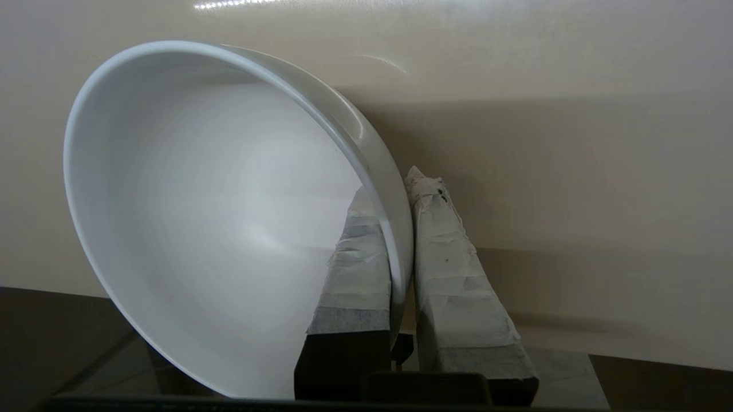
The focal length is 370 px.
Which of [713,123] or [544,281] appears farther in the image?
[544,281]

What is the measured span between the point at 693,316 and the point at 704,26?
0.395ft

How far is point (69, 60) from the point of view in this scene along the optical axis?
189 mm

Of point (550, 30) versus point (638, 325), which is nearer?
point (550, 30)

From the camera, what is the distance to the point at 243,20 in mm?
161

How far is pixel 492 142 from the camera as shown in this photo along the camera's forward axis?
0.516 ft

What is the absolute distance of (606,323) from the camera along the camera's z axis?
0.572ft

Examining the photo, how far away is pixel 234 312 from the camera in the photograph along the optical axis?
0.142 m

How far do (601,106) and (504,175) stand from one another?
4.4cm

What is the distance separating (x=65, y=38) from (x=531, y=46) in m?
0.221

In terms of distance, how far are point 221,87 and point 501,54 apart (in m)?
0.105

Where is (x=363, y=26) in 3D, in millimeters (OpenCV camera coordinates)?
(-3, -75, 151)

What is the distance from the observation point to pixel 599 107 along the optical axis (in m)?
0.144

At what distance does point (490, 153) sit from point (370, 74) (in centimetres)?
6.2

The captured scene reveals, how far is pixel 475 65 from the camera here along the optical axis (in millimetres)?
148

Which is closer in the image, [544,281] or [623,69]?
[623,69]

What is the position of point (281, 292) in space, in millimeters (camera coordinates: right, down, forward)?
(-35, 33, 146)

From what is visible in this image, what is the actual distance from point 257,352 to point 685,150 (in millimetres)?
181

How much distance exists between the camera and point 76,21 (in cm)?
18.1

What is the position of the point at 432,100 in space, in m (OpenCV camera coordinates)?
(0.027, -0.046, 0.156)

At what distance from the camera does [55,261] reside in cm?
25.5
